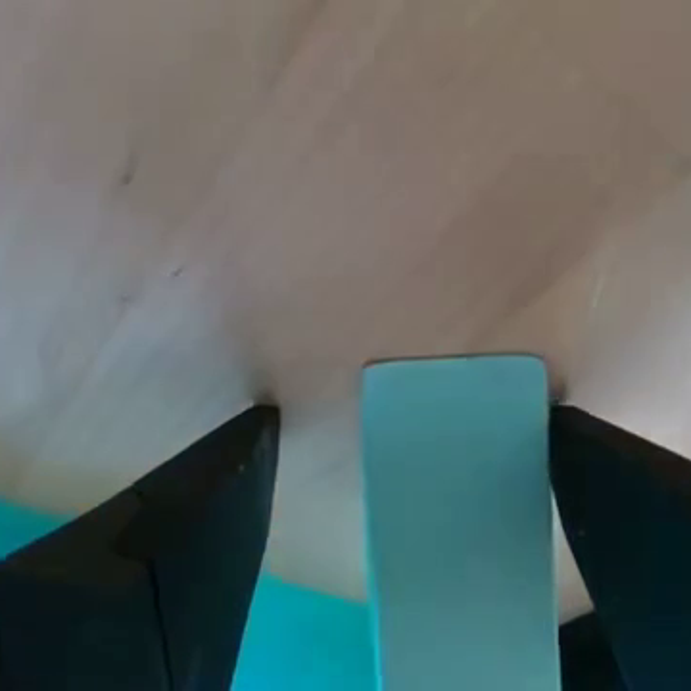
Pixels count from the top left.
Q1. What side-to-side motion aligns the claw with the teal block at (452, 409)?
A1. right: 8mm

